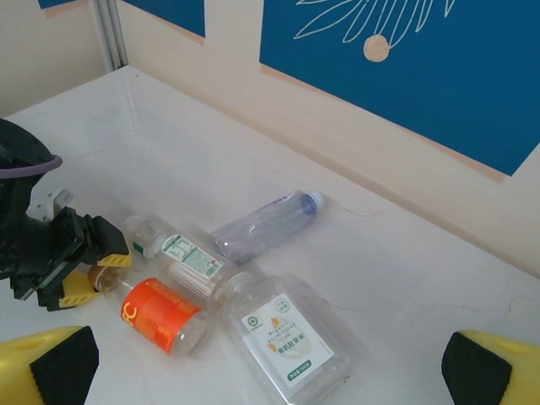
Q1. What's the approach distance from the fingertips to the orange-labelled bottle seen at 158,316? No need to be exact.
A1. The fingertips would come level with the orange-labelled bottle seen at 158,316 after a forward move of 211mm.

Q2. How far in the gripper's pointing direction does the plastic bottles seen at 285,349 lie beyond the fingertips? No need to be exact.
A2. Along the tool axis, the plastic bottles seen at 285,349 sit beyond the tool tip by 198mm.

Q3. Across and up/down, how far is the plastic bottles seen at 285,349 from where the TCP is pointing? No need to be exact.
A3. Along its own axes, the gripper should go toward the plastic bottles seen at 285,349 by 18mm to the right and 214mm down.

Q4. The gripper needs to line up with the orange-labelled bottle seen at 158,316; what side-to-side move does that take? No need to be exact.
A4. Centering the tool tip on the orange-labelled bottle seen at 158,316 calls for a sideways translation of 113mm to the left.

